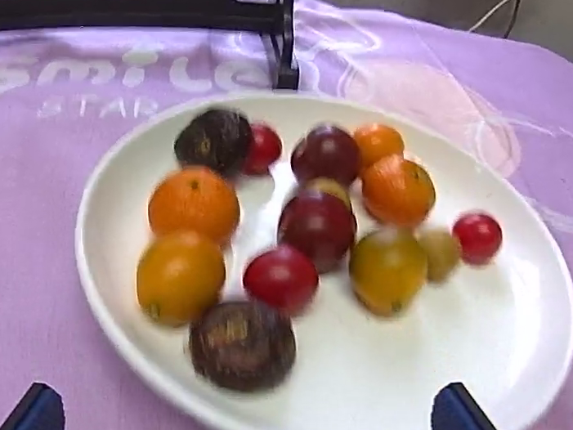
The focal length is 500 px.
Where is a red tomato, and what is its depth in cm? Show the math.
Location: (278, 276)
Opposite edges: (250, 262), (314, 291)
Span in the image = √((314 − 250)² + (291 − 262)²) = 70 px
Physical span ≈ 3.1 cm
Depth = focal length × physical span ÷ span in the image = 500 × 3.1 ÷ 70 = 22.1 cm
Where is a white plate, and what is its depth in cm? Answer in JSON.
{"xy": [351, 409], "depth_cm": 19.9}
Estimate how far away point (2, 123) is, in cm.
31.4
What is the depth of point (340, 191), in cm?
26.6
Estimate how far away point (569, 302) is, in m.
0.22
